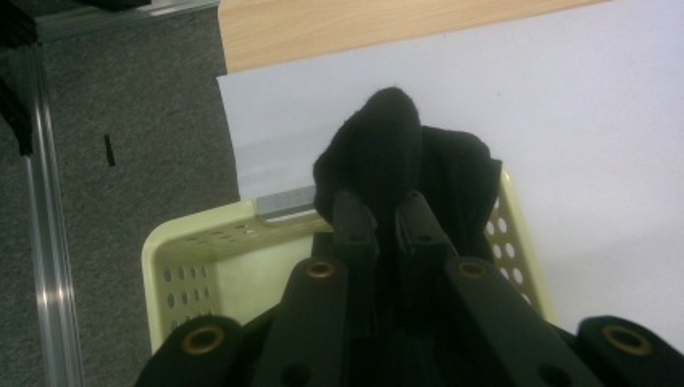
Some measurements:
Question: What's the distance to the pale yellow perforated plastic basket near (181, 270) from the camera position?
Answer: It's roughly 0.219 m from the lens.

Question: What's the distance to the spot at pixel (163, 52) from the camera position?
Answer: It's roughly 1.040 m from the lens.

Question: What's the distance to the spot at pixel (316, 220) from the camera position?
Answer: It's roughly 0.237 m from the lens.

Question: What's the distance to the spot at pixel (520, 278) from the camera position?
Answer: It's roughly 0.202 m from the lens.

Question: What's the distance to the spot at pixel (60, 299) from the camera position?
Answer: It's roughly 0.924 m from the lens.

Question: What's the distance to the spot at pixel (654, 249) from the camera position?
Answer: It's roughly 0.274 m from the lens.

